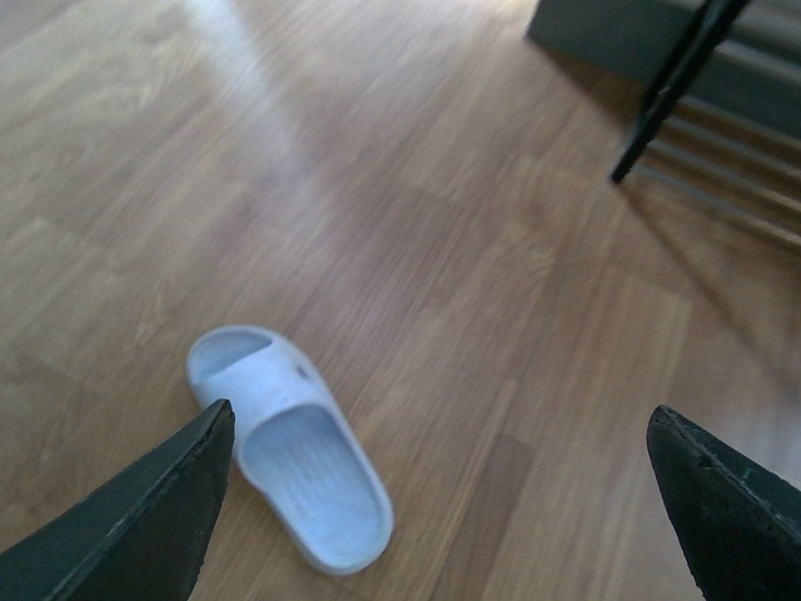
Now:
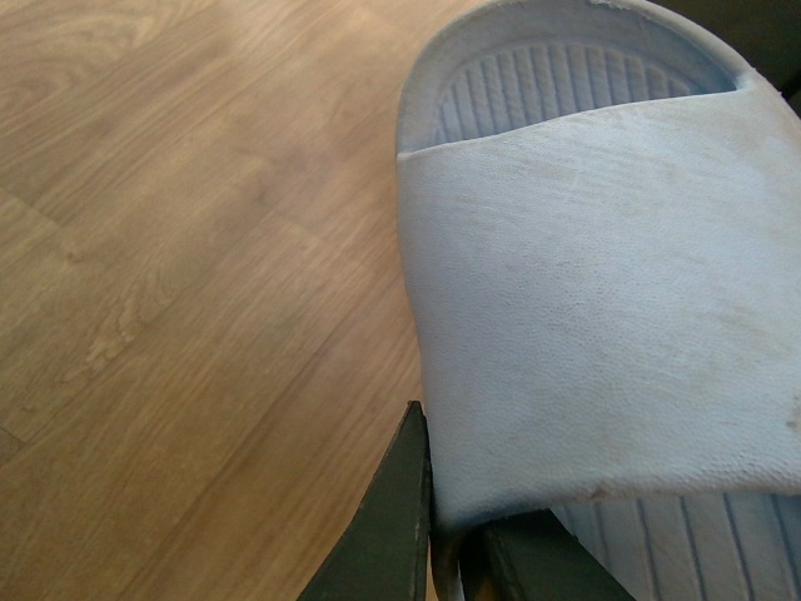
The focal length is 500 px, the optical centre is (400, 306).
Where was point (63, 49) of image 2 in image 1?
[88, 119]
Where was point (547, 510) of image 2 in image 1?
on the gripper
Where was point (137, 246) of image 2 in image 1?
[159, 257]
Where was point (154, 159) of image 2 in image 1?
[164, 192]
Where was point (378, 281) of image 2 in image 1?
[339, 262]
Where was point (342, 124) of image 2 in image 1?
[304, 147]
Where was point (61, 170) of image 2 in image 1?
[99, 209]
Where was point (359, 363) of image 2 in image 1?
[328, 322]
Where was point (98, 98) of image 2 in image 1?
[118, 152]
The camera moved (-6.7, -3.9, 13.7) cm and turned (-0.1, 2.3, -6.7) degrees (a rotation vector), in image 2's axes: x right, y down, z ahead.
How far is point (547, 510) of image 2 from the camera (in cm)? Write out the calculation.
Match in image 1: it moves with the camera, so can't triangulate
Depth ≈ 6.4 cm
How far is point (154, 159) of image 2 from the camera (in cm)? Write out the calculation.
Match in image 1: (164, 192)
Lens distortion: small
Without the rotation = (164, 192) rotated by (0.1, -2.3, 6.7) degrees = (154, 160)
Parallax in y = 160 − 159 = 1 px, too small to triangulate
Depth ≈ 44.5 cm
